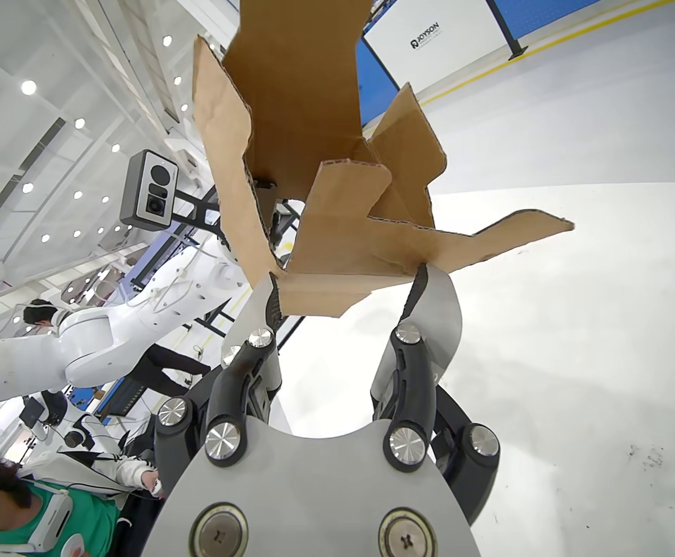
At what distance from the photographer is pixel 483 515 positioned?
0.731 feet

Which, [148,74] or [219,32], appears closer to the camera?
[219,32]

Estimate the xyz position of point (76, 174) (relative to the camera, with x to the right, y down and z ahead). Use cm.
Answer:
(-395.5, -178.9, 412.5)

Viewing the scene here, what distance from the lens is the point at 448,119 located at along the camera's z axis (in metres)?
2.22

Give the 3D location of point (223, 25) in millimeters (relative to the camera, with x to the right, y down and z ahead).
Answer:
(-1038, -3001, 2769)

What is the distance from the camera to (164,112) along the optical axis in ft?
15.73

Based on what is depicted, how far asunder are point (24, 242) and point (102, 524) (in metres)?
5.45

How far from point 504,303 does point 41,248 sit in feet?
21.57

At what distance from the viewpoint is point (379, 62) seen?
2.87 m

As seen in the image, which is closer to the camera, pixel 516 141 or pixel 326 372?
pixel 326 372

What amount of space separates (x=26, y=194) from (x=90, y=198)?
1.15 meters

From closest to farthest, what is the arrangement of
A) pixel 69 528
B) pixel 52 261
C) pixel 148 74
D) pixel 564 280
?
pixel 564 280 → pixel 69 528 → pixel 148 74 → pixel 52 261

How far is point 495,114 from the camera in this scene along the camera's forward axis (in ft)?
5.59

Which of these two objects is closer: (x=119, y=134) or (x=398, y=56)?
(x=398, y=56)

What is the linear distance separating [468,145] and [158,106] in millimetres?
5495

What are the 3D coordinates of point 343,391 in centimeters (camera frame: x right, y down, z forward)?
(4.9, 20.0, 45.0)

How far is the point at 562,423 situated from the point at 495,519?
109mm

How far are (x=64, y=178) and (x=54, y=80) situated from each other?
1634mm

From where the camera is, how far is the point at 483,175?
4.756 feet

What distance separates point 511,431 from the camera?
245 millimetres

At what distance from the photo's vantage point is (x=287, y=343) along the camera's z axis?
69.9 centimetres

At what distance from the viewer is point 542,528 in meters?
0.19

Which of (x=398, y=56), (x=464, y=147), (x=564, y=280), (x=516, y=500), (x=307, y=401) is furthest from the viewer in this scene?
(x=398, y=56)
